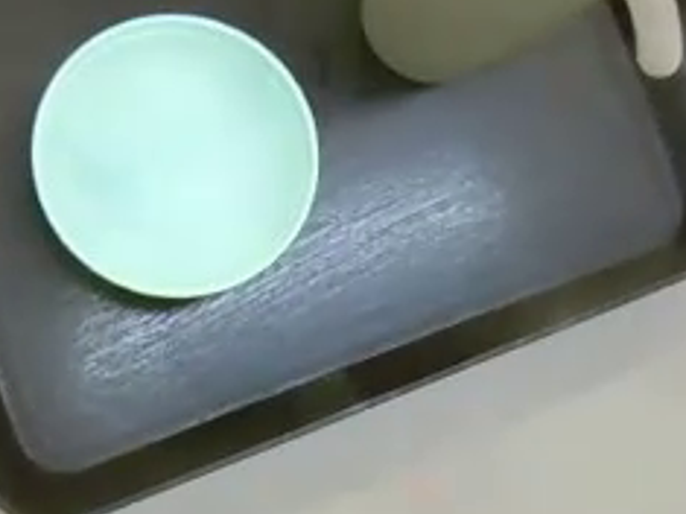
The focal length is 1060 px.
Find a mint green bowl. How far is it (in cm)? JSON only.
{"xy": [173, 150], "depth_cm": 43.2}
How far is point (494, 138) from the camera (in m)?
0.51
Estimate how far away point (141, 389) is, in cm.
45.1
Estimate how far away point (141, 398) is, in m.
0.45
